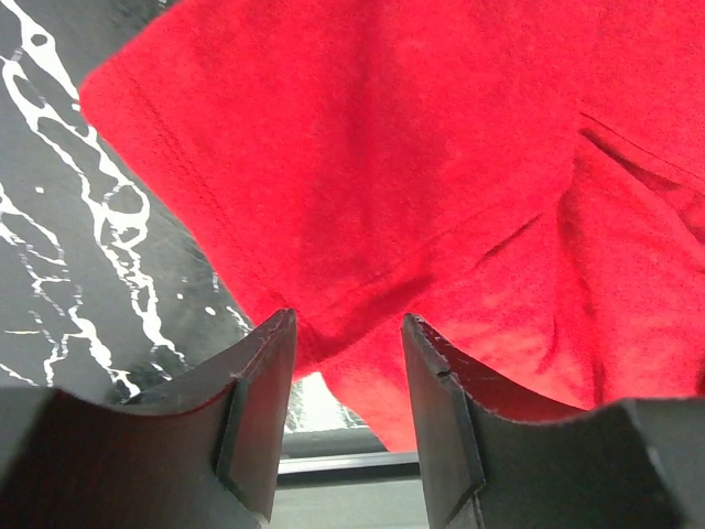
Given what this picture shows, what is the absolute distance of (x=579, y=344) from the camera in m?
0.18

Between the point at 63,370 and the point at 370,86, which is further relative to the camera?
the point at 63,370

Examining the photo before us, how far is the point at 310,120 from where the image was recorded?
14.0 centimetres

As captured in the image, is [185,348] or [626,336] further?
[185,348]

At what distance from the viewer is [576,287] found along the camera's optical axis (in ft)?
0.56

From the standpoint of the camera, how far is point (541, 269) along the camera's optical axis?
160 mm

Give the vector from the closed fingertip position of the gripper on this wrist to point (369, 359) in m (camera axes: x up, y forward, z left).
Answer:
(-0.018, 0.026, -0.008)

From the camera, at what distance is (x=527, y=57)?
0.12 meters

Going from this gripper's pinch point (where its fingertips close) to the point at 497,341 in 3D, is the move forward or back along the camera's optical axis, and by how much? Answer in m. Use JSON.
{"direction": "forward", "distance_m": 0.024}

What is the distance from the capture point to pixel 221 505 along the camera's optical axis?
72mm

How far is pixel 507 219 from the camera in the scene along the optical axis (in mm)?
141

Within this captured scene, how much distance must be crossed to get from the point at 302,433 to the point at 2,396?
216 mm

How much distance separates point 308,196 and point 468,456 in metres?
0.10

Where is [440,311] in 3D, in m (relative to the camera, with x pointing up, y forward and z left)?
(-0.016, 0.166, -0.033)

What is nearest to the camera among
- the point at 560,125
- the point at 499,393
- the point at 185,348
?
the point at 499,393

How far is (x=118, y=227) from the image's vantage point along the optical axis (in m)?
0.18

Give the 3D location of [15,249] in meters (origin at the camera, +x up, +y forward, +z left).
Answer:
(0.008, 0.188, 0.150)

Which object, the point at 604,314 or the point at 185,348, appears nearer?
the point at 604,314

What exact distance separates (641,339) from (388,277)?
114mm

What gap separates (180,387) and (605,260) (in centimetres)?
15.7

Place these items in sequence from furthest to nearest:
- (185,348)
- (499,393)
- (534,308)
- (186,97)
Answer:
(185,348) > (534,308) > (186,97) > (499,393)

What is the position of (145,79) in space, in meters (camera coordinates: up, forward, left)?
(0.064, 0.144, 0.071)

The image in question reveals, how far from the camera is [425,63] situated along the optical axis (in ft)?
0.41

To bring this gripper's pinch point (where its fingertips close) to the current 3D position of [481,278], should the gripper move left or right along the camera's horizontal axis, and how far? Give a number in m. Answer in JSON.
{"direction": "right", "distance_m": 0.049}

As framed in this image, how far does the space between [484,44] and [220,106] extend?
86 millimetres

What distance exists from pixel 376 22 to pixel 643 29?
0.09 m

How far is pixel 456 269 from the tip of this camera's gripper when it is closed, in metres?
0.04
